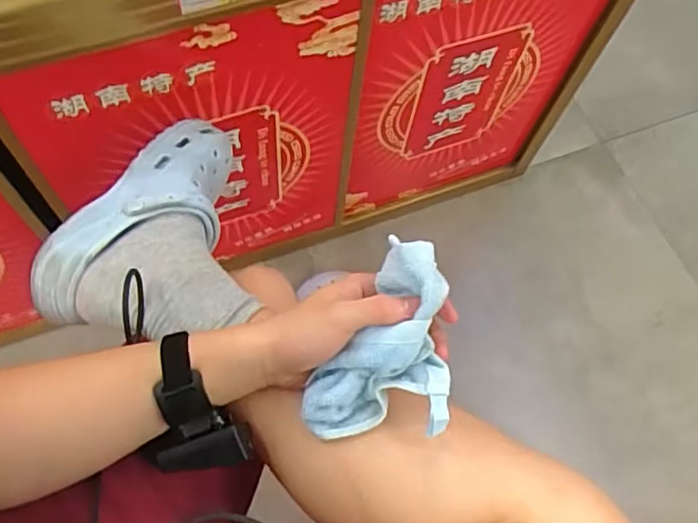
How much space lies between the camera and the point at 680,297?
126.3 centimetres

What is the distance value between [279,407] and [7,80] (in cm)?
41.8

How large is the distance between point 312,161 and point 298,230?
0.214m

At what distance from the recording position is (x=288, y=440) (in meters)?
0.469

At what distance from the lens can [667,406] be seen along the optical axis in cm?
115.7

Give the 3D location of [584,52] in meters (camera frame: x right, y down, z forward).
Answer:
(0.374, -0.334, 0.996)

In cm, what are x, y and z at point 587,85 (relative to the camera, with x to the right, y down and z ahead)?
(52.7, -39.0, 138.3)

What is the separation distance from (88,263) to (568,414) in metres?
0.913

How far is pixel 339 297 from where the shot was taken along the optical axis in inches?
17.30

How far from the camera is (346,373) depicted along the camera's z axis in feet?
1.444

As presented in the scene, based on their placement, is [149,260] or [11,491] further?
[149,260]

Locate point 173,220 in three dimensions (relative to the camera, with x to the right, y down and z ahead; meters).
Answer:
(-0.166, -0.039, 0.567)

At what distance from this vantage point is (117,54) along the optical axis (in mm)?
602

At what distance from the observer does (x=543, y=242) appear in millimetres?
1226

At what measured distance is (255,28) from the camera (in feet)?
2.174

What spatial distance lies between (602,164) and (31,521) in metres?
1.279

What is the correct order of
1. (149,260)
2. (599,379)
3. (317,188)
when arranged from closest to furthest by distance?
(149,260) → (317,188) → (599,379)

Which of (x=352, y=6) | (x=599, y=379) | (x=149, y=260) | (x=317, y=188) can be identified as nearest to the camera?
(x=149, y=260)

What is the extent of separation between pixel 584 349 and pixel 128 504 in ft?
3.071

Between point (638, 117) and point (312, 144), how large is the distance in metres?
0.883

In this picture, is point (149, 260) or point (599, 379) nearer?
point (149, 260)

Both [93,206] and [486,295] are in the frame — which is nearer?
[93,206]

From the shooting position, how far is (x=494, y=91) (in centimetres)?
99.8
